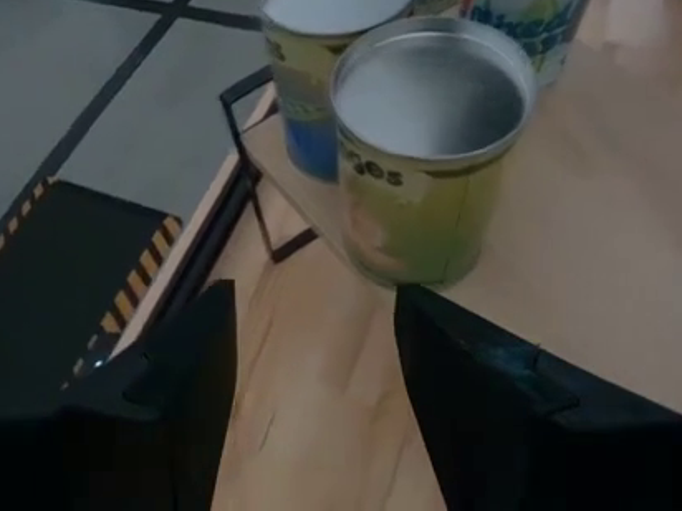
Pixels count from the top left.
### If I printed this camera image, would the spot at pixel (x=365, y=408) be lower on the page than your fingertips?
Yes.

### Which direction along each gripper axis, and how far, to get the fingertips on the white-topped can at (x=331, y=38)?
Roughly 0.4 in to the right, 2.0 in up and 4.6 in forward.

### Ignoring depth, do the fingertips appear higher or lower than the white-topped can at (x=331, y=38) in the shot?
The fingertips are lower in the shot.

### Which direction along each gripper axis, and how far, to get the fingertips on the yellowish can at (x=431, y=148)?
Roughly 1.4 in to the right, 0.8 in up and 2.6 in forward.

